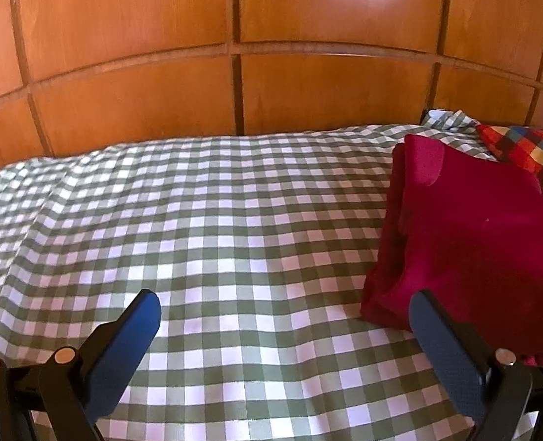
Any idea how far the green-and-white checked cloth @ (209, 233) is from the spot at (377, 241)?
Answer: 0.165 m.
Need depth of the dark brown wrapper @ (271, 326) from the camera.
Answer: Not in the image.
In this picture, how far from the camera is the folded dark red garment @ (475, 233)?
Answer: 0.206 m.
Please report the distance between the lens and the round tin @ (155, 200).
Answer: No round tin in view.
